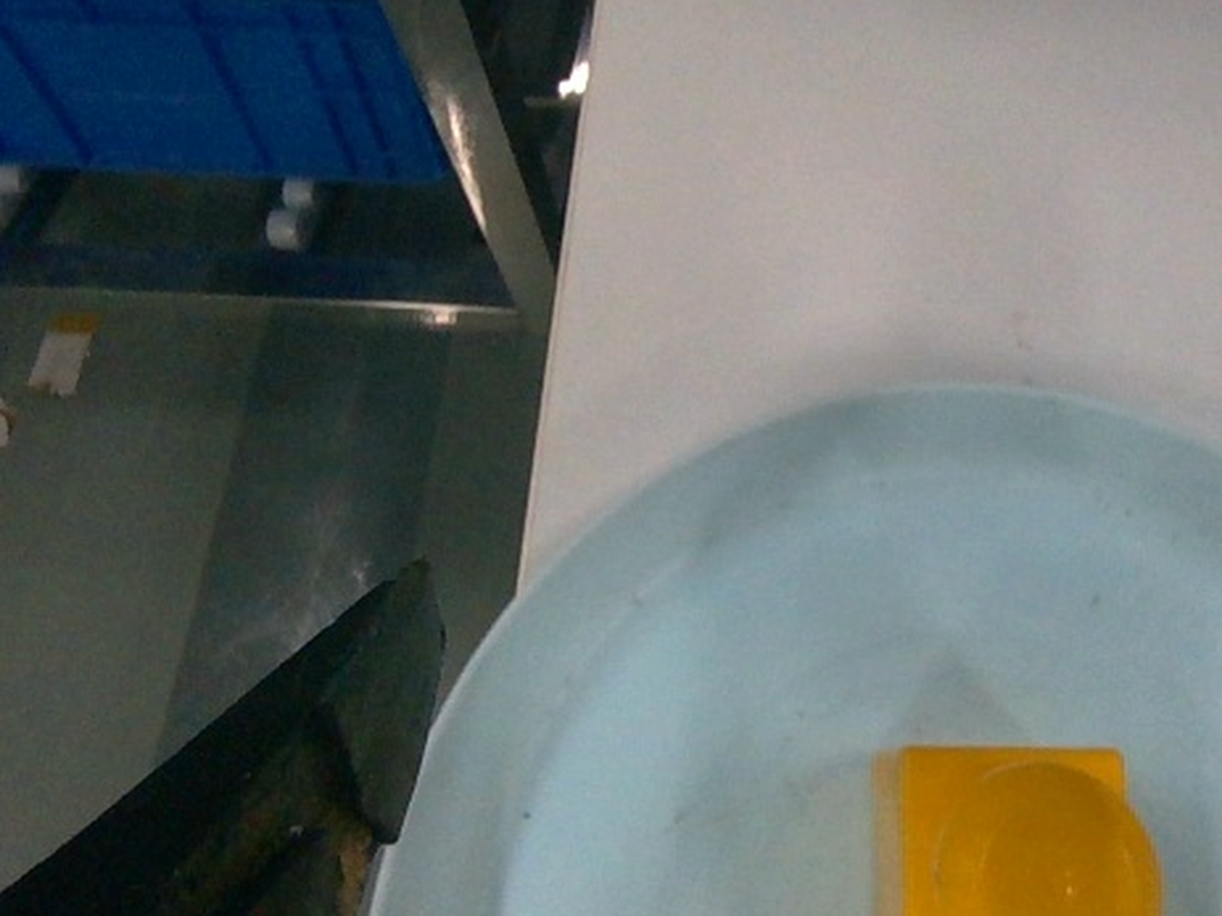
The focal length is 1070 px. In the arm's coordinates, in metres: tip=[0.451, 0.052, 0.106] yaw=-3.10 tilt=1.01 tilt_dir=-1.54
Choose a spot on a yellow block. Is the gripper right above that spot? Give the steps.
Yellow block: at (1014, 856)
Spot straight below the gripper: (828, 751)
Gap right in the picture ≈ 0.018 m
Gap up in the picture ≈ -0.020 m
Picture right, in the arm's axes = (cos(yaw), sin(yaw)) = (cos(-3.10), sin(-3.10)) = (-0.999, -0.042)
Picture up, in the arm's axes = (-sin(yaw), cos(yaw)) = (0.042, -0.999)
Move = gap right × picture right + gap up × picture up = 0.018 × (-0.999, -0.042) + (-0.020) × (0.042, -0.999) = (-0.019, 0.019) m
Target = tip + move = (0.451, 0.052) + (-0.019, 0.019) = (0.432, 0.071) m
Distance to move = √((-0.019)² + 0.019²) = 0.027 m
Lined up (within 0.02 m)? 0.027 ≥ 0.02, so no
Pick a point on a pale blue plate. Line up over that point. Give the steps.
Pale blue plate: at (962, 566)
Spot straight below the gripper: (828, 751)
Gap right in the picture ≈ 0.025 m
Gap up in the picture ≈ 0.031 m
Picture right, in the arm's axes = (cos(yaw), sin(yaw)) = (cos(-3.10), sin(-3.10)) = (-0.999, -0.042)
Picture up, in the arm's axes = (-sin(yaw), cos(yaw)) = (0.042, -0.999)
Move = gap right × picture right + gap up × picture up = 0.025 × (-0.999, -0.042) + 0.031 × (0.042, -0.999) = (-0.024, -0.032) m
Target = tip + move = (0.451, 0.052) + (-0.024, -0.032) = (0.427, 0.020) m
Distance to move = √((-0.024)² + (-0.032)²) = 0.040 m
Lined up already (within 0.02 m)? 0.040 ≥ 0.02, so no
